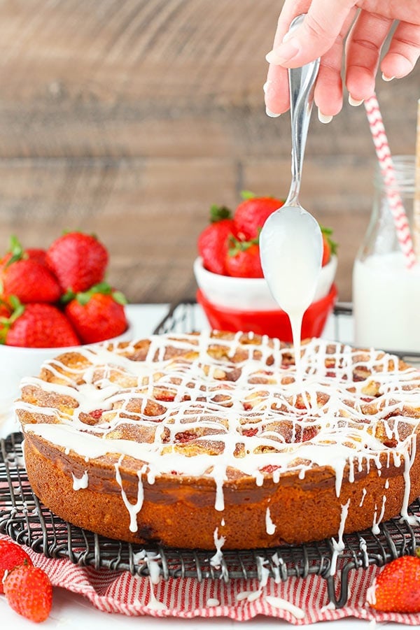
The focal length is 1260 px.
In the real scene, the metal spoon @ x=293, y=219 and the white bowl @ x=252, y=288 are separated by 146mm, point to point.
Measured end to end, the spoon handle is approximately 105mm.
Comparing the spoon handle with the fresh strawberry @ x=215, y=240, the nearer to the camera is the spoon handle.
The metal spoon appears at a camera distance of 724mm.
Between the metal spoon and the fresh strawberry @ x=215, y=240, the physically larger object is the metal spoon.
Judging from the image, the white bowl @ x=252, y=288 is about 90mm long.
